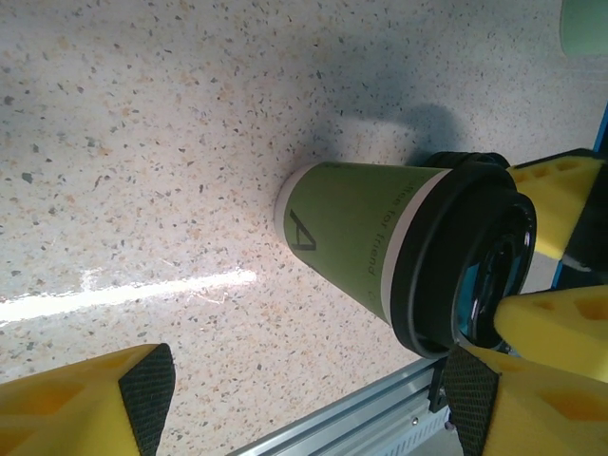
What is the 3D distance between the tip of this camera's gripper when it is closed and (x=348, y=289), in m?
0.085

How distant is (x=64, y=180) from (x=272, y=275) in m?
0.127

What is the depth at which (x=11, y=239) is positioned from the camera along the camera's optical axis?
147 mm

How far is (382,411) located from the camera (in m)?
0.376

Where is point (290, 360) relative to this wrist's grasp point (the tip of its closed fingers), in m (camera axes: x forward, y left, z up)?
(0.176, 0.011, -0.063)

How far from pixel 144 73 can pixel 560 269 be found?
2.476ft

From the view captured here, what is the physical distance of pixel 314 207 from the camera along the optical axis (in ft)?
0.631

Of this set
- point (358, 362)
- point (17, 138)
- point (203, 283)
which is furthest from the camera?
point (358, 362)

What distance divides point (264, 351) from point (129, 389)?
7.34 inches

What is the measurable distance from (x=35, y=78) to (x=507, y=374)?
7.01 inches

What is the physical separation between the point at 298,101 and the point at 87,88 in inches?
4.27

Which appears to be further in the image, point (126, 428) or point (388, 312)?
point (388, 312)

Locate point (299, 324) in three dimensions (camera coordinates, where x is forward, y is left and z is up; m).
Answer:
(0.266, 0.003, -0.070)

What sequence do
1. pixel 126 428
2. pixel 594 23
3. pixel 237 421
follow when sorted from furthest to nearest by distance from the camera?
pixel 594 23, pixel 237 421, pixel 126 428

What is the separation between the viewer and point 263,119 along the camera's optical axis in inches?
8.01

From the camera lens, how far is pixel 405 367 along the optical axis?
0.381 m

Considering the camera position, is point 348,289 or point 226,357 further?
point 226,357

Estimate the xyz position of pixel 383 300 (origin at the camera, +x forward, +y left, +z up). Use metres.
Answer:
(0.150, -0.032, -0.030)

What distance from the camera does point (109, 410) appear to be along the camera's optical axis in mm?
65

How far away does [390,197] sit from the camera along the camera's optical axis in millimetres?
158

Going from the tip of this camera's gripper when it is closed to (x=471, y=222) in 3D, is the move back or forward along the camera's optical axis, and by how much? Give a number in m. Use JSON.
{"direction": "forward", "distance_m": 0.043}

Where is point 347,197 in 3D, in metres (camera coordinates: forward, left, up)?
(0.177, -0.021, 0.014)

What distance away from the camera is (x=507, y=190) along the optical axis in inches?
5.79

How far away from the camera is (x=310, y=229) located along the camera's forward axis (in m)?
0.193

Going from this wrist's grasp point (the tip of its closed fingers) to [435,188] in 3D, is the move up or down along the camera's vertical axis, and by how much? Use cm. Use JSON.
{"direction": "up", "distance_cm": 5.0}

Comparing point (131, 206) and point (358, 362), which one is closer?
point (131, 206)

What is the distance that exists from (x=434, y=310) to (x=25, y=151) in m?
0.168
